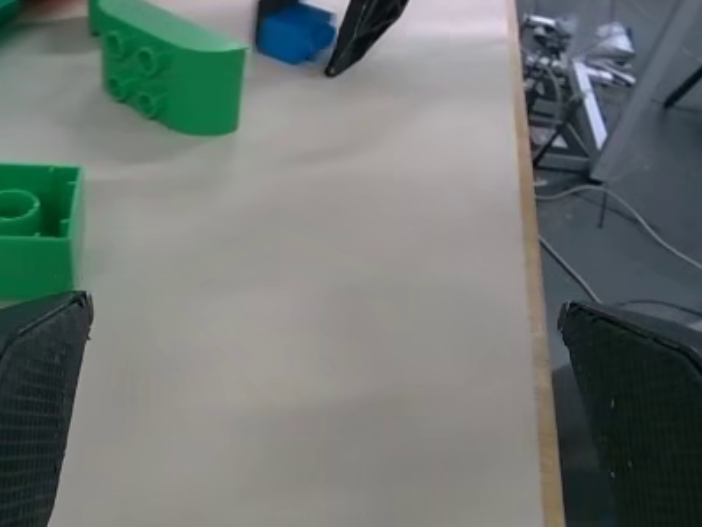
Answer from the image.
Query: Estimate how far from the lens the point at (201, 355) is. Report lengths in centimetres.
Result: 16.2 centimetres
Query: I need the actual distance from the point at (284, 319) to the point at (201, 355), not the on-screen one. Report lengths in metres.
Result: 0.025 metres
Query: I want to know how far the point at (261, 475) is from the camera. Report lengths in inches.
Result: 5.5 inches
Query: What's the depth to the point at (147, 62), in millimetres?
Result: 229 millimetres
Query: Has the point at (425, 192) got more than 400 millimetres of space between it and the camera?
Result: No
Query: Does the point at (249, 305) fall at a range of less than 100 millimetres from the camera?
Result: No
